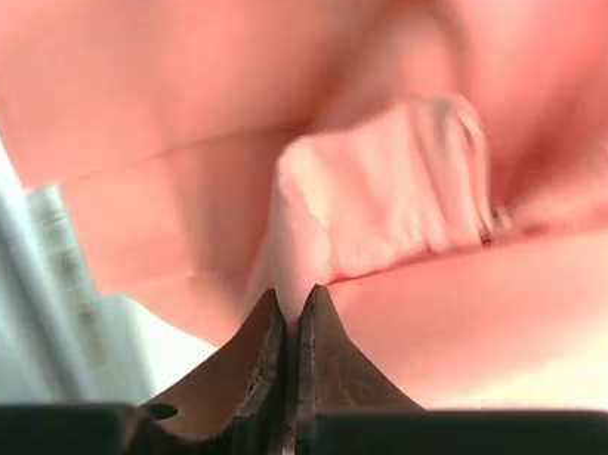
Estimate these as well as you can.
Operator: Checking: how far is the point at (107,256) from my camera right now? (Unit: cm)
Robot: About 20.1 cm.
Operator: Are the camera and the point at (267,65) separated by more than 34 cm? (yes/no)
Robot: No.
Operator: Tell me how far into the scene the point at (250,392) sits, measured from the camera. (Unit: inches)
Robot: Somewhere near 3.2 in.
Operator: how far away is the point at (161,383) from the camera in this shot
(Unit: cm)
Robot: About 25.8 cm.
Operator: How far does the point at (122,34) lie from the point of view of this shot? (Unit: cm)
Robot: The point at (122,34) sits about 16.8 cm away.
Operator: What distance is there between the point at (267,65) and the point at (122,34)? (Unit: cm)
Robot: I get 4.2 cm.
